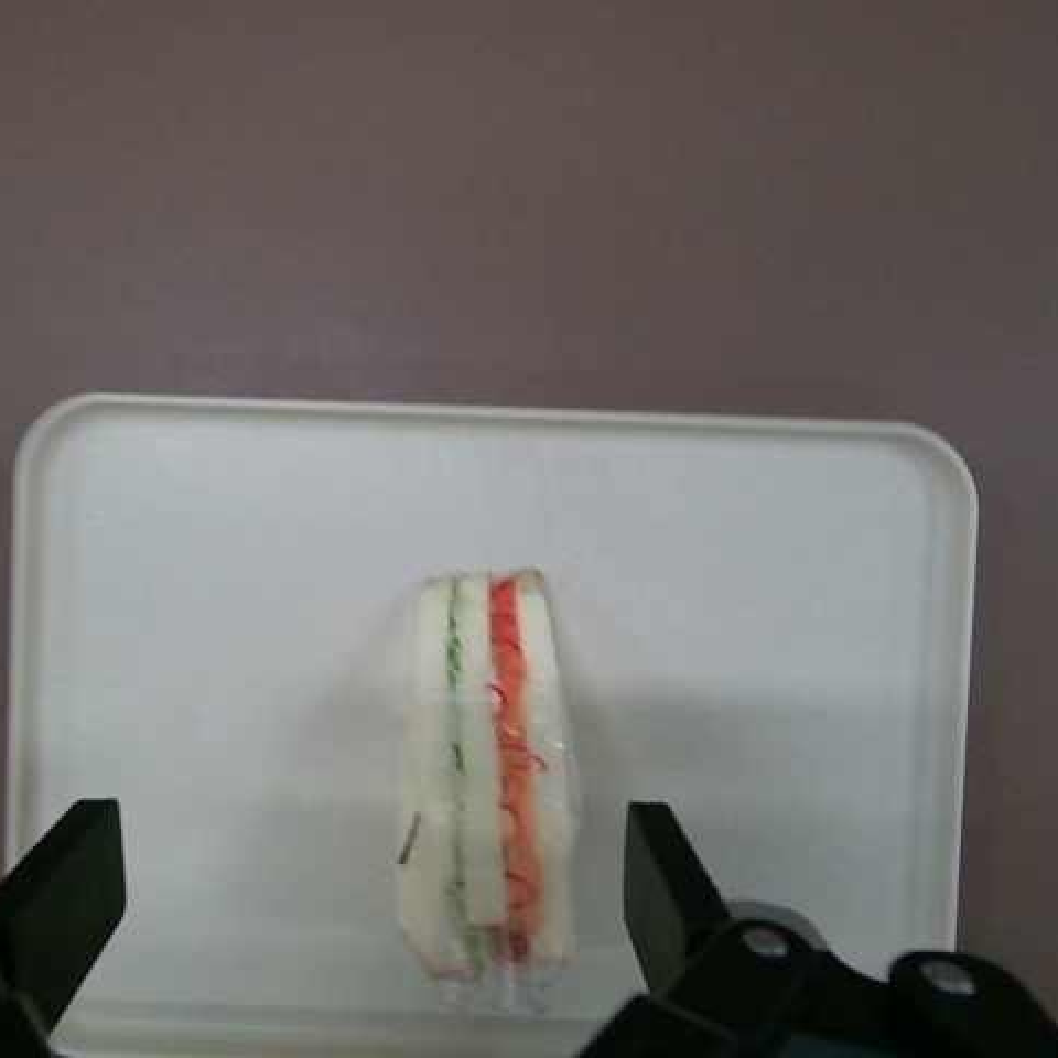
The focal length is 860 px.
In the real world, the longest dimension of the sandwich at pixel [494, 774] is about 14.2 cm.
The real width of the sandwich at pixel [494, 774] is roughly 6.5 cm.
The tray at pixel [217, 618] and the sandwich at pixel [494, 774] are 12.7 cm apart.
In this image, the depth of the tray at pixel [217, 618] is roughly 34.3 cm.
